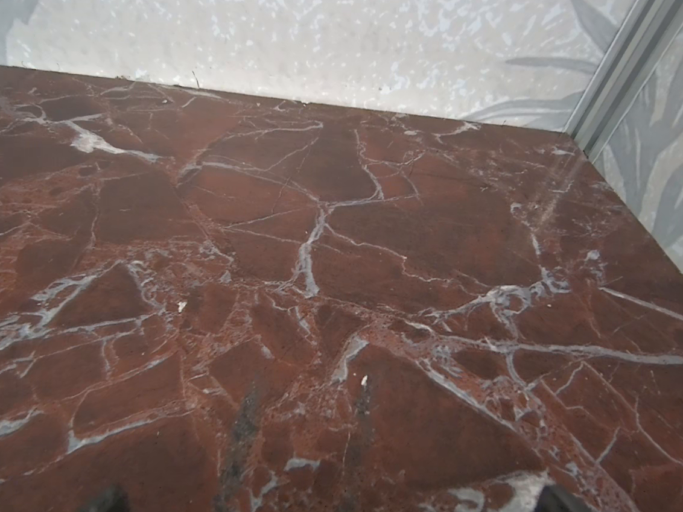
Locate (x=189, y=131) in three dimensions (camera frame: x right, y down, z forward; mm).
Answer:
(-123, -94, 328)

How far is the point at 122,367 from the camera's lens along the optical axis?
18.5 cm

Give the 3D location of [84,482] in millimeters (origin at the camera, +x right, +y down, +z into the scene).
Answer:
(-99, 82, 150)

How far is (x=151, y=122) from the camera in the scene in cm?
32.8

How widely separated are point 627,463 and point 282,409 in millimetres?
166

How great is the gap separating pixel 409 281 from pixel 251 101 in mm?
229

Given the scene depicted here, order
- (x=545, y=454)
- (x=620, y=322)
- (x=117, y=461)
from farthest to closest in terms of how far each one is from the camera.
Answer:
(x=620, y=322) → (x=545, y=454) → (x=117, y=461)

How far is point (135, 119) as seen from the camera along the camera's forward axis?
32.8 cm

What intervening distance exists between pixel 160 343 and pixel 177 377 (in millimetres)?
21

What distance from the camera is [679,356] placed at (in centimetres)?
25.0

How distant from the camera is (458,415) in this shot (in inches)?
7.80

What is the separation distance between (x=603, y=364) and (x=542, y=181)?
0.18 meters

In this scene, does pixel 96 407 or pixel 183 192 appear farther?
pixel 183 192

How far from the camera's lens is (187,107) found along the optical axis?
1.156 ft

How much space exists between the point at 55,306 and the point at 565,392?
0.27m

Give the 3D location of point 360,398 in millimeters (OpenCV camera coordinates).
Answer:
(9, 65, 195)

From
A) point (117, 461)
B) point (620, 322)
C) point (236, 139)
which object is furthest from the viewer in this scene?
point (236, 139)

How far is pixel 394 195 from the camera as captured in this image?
0.31 m

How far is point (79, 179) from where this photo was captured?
268 mm

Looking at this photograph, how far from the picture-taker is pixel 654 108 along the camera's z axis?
405mm

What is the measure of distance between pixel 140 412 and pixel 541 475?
0.593 feet

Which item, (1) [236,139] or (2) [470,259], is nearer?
(2) [470,259]

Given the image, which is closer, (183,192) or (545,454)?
(545,454)
